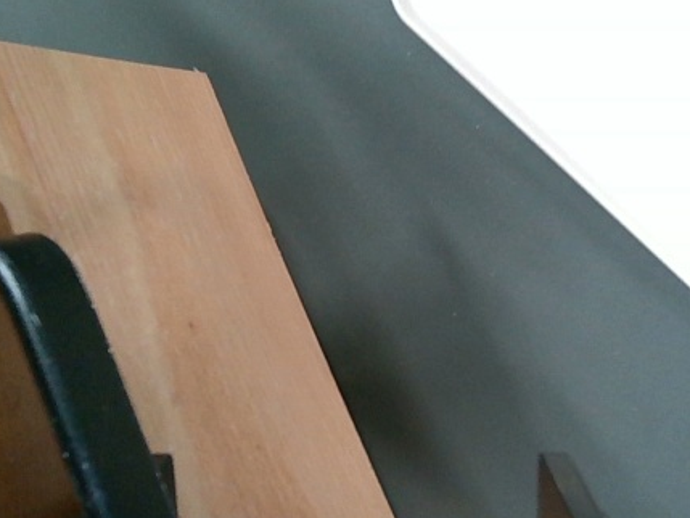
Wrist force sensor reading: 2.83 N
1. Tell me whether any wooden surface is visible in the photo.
Yes, there is a light brown wooden surface on the left.
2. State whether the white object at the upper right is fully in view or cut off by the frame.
The white object is cut off by the edge of the frame.
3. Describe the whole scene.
A piece of light brown wood with a straight edge fills much of the left side, with a glossy black curved part in front of it at the lower left. A dark grey surface runs through the middle, and a flat white object with a rounded corner sits at the upper right. A small dark part pokes in at the bottom edge towards the right.
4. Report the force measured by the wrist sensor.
The wrist sensor measures a force of 2.83 N.
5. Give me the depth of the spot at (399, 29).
The spot at (399, 29) lies at roughly 35.9cm from the camera.
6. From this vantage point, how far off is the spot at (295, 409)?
In camera coordinates, the spot at (295, 409) has a depth of 21.1cm.
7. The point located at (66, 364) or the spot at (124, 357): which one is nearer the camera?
Between the point located at (66, 364) and the spot at (124, 357), the lens is nearest to the point located at (66, 364).
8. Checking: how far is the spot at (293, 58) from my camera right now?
As far as I can tell, the spot at (293, 58) is 40.4cm from the camera.
